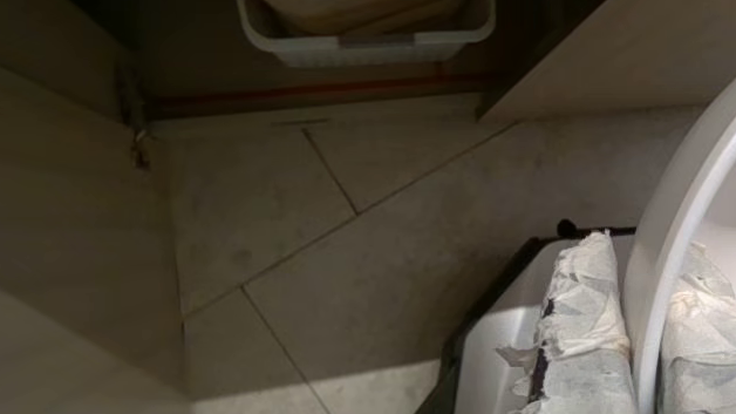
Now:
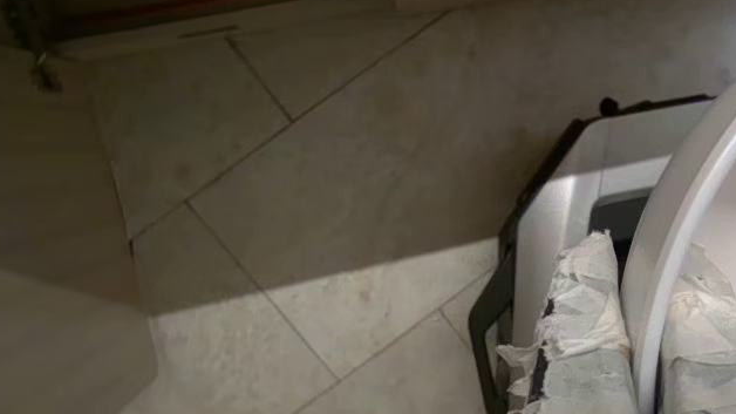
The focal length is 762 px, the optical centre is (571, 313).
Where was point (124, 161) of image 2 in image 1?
[184, 241]
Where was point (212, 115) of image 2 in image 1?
[279, 203]
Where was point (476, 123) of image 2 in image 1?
[536, 229]
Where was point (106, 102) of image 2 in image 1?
[173, 182]
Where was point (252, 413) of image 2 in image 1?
out of view
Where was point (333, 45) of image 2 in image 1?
[406, 144]
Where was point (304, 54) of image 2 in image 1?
[377, 151]
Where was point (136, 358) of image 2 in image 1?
out of view
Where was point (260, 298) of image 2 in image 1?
[304, 389]
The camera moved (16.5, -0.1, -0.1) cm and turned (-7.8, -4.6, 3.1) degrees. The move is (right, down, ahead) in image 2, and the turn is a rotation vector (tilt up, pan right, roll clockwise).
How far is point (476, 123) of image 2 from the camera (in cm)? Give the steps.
In image 1: (536, 229)
Lens distortion: small
Without the rotation = (536, 229) rotated by (7.8, 4.6, -3.1) degrees = (590, 122)
Shift in x = 590 − 476 = 114 px
Pixels from centre = 590 − 571 = 19 px
Depth = (focal length × move right − pixels from centre × move ahead) ÷ shift = (762 × 16.5 − 19 × (-0.1)) ÷ 114 = (12573 − (-1.9)) ÷ 114 = 12574.9 ÷ 114 = 110.3 cm
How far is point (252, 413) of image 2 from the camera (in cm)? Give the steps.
In image 1: out of view, so can't triangulate
Depth by eye ≈ 111.8 cm
